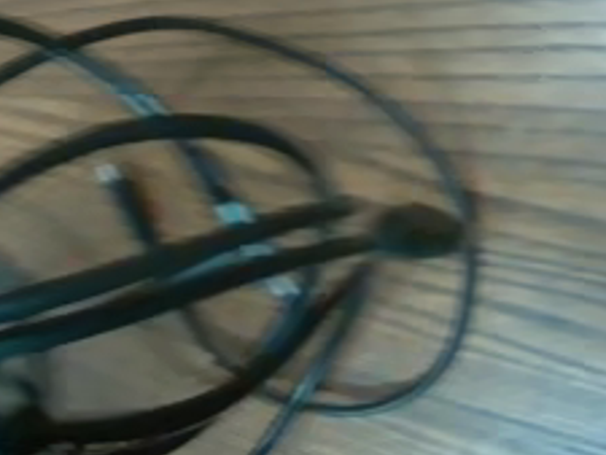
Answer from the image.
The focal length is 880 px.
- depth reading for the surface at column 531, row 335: 26.1 centimeters
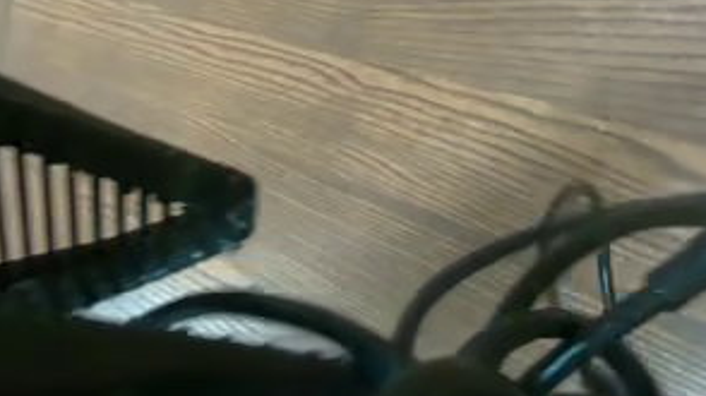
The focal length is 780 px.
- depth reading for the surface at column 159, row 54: 63.0 centimeters
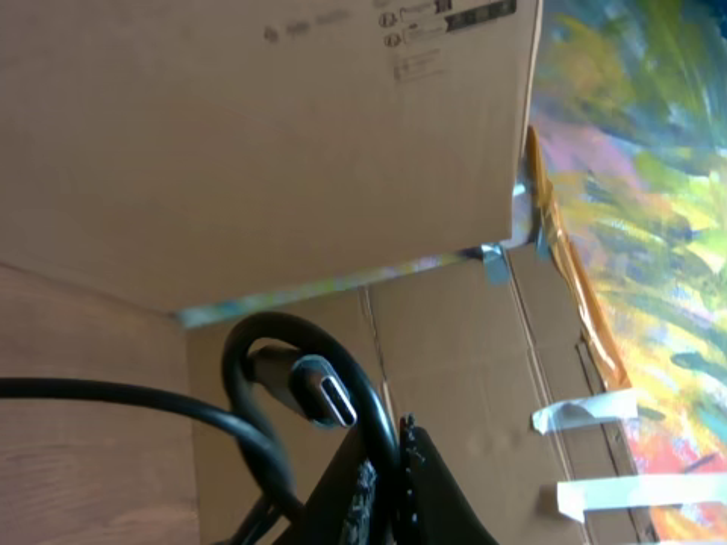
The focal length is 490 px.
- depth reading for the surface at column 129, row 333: 96.1 centimeters
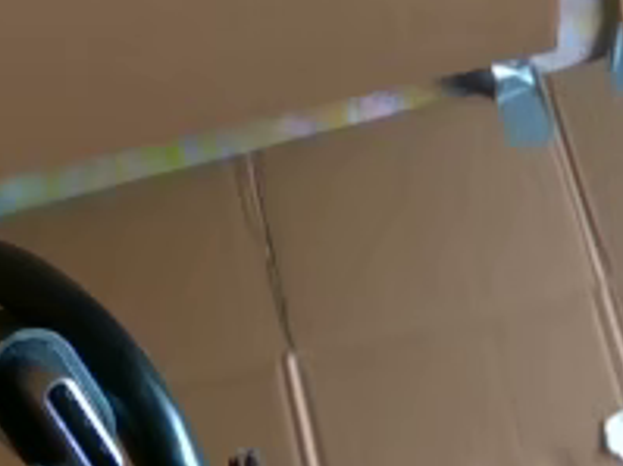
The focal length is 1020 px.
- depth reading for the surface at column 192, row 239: 106.0 centimeters
